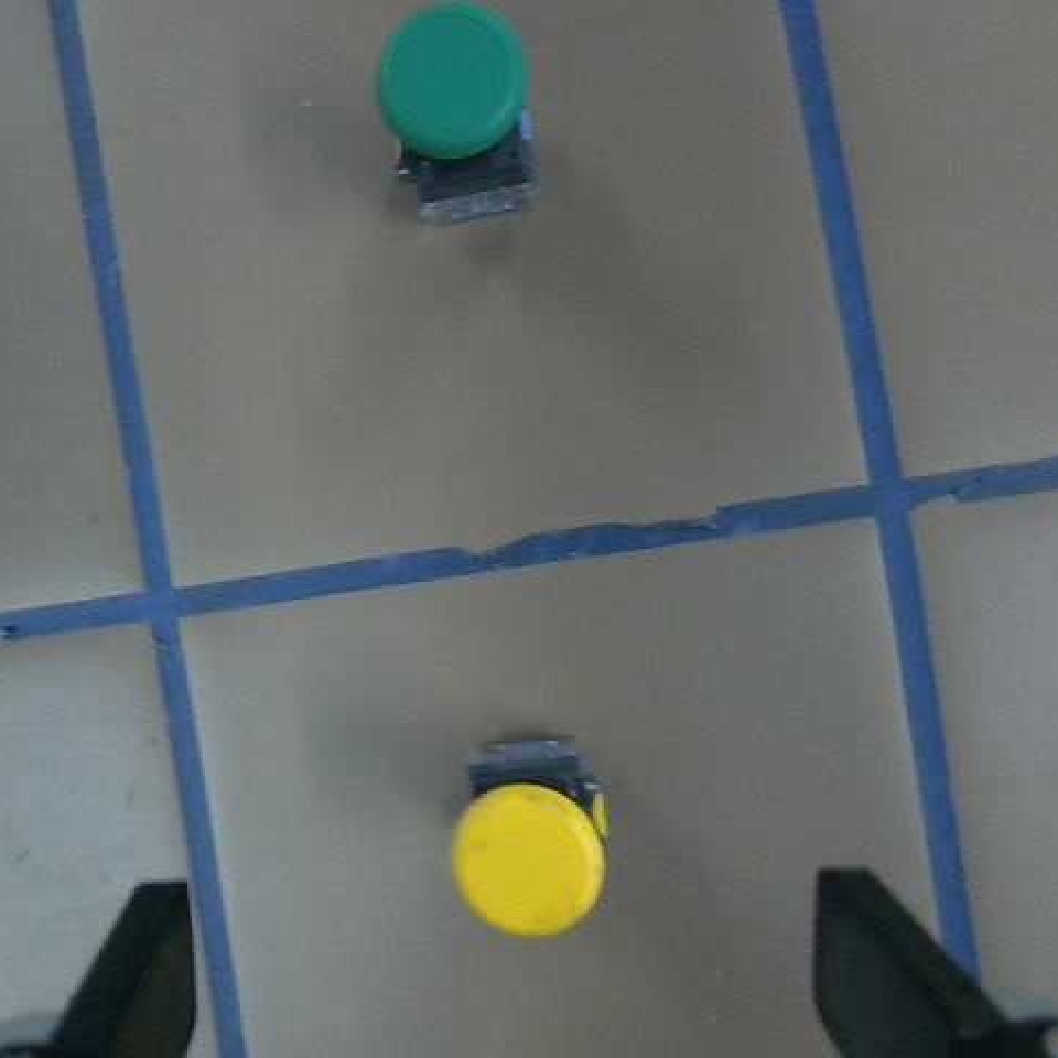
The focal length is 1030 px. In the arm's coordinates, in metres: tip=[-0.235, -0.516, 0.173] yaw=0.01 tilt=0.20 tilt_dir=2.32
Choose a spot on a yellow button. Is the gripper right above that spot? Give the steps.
Yellow button: pixel (527, 854)
Going straight down, the gripper lands at: (534, 727)
Offset right in the image ~ 0.001 m
Offset up in the image ~ -0.020 m
Image right, in the arm's axes = (cos(yaw), sin(yaw)) = (cos(0.01), sin(0.01)) = (1.000, 0.010)
Image up, in the arm's axes = (-sin(yaw), cos(yaw)) = (-0.010, 1.000)
Move = offset right * image right + offset up * image up = 0.001 * (1.000, 0.010) + (-0.020) * (-0.010, 1.000) = (0.001, -0.020) m
New position = tip + move = (-0.235, -0.516) + (0.001, -0.020) = (-0.234, -0.536) m
Distance to move = sqrt(0.001**2 + (-0.020)**2) = 0.02002 m
Lined up (within 0.02 m)? 0.02002 >= 0.02, so no
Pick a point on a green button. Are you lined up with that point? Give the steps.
Green button: pixel (452, 82)
Going straight down, the gripper lands at: (534, 727)
Offset right in the image ~ -0.012 m
Offset up in the image ~ 0.170 m
Image right, in the arm's axes = (cos(yaw), sin(yaw)) = (cos(0.01), sin(0.01)) = (1.000, 0.010)
Image up, in the arm's axes = (-sin(yaw), cos(yaw)) = (-0.010, 1.000)
Move = offset right * image right + offset up * image up = -0.012 * (1.000, 0.010) + 0.170 * (-0.010, 1.000) = (-0.014, 0.170) m
New position = tip + move = (-0.235, -0.516) + (-0.014, 0.170) = (-0.249, -0.346) m
Distance to move = sqrt((-0.014)**2 + 0.170**2) = 0.171 m
Lined up (within 0.02 m)? 0.171 >= 0.02, so no
